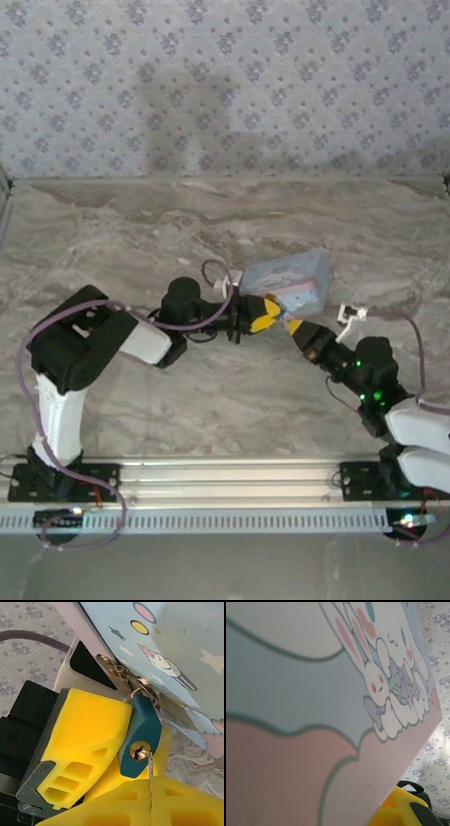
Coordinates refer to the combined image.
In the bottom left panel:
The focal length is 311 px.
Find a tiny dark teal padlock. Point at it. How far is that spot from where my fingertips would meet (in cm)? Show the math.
Where the fingertips would meet: at (150, 794), depth: about 9.3 cm
Tiny dark teal padlock: at (140, 731), depth: about 11.7 cm
Ahead = object depth - fingertip depth = 11.7 - 9.3 = 2.4 cm
Right of the fingertips: about -0.4 cm
Down from the fingertips: about -1.5 cm
Straight-line distance = sqrt(ahead^2 + right^2 + down^2) = sqrt(2.4^2 + (-0.4)^2 + (-1.5)^2) = 2.9 cm
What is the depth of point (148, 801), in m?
0.076
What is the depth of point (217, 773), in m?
0.263
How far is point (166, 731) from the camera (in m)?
0.142
